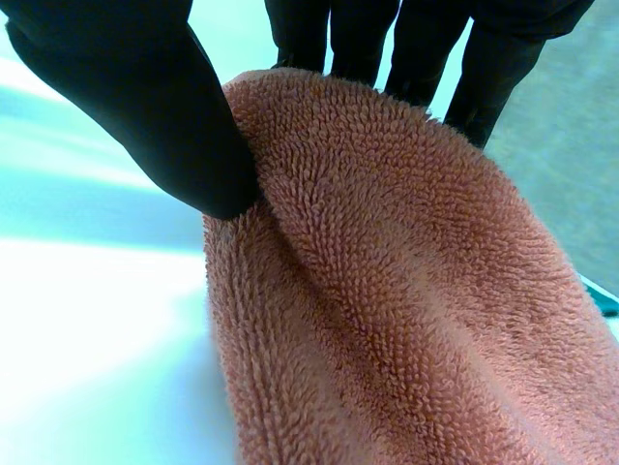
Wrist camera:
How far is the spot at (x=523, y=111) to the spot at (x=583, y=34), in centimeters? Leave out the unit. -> 14
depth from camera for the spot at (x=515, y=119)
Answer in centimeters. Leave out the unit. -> 71
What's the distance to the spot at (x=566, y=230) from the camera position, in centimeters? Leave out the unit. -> 61
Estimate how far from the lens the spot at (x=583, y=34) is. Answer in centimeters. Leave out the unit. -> 63
